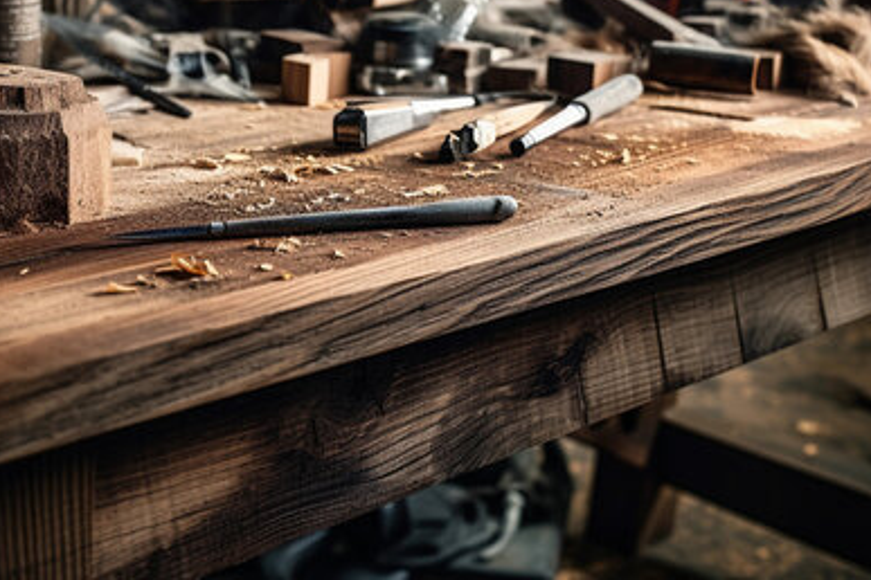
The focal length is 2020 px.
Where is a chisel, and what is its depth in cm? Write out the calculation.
Position in the image: (340, 219)
Edges: (115, 237), (516, 205)
Size in pixels = √((516 - 115)² + (237 - 205)²) = 402 px
True size ≈ 20.8 cm
Depth = focal length × true size / size in pixels = 2020 × 20.8 / 402 = 104.5 cm
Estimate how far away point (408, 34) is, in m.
1.43
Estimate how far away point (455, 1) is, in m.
1.55
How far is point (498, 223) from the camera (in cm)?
105.6
